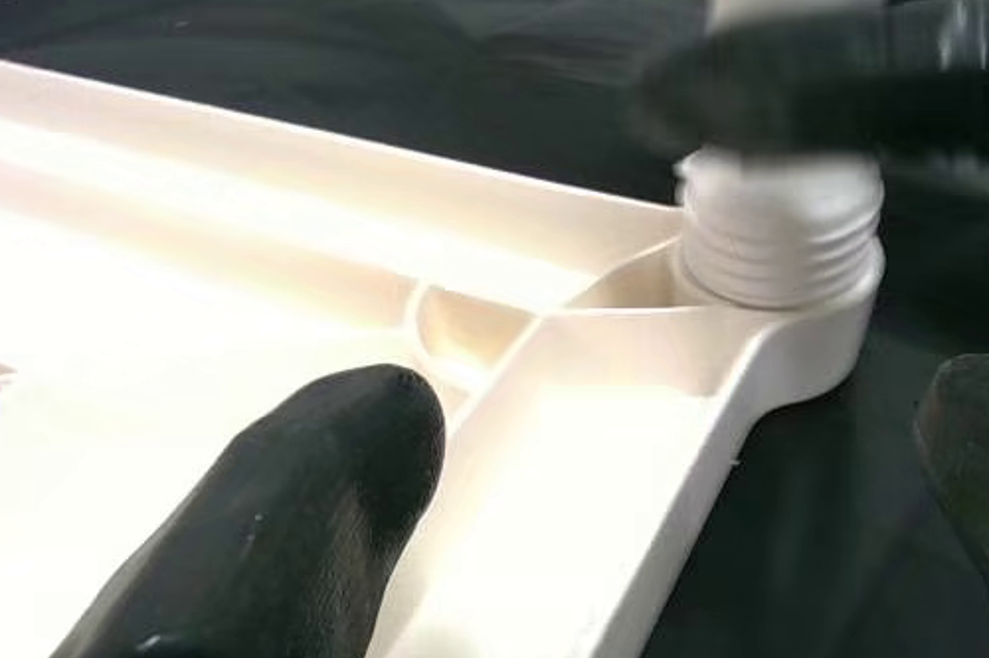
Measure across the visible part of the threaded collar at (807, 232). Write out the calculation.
True size ≈ 4.3 cm
Opposite edges: (681, 225), (876, 237)
Size in the image = √((876 - 681)² + (237 - 225)²) = 195 px
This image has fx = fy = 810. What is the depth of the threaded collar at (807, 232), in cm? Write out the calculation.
Depth = focal length × true size / size in the image = 810 × 4.3 / 195 = 17.9 cm
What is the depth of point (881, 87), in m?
0.14
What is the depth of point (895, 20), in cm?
13.3
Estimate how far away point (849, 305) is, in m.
0.18
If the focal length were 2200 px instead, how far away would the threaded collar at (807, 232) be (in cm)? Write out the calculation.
Depth = focal length × true size / size in the image = 2200 × 4.3 / 195 = 48.5 cm
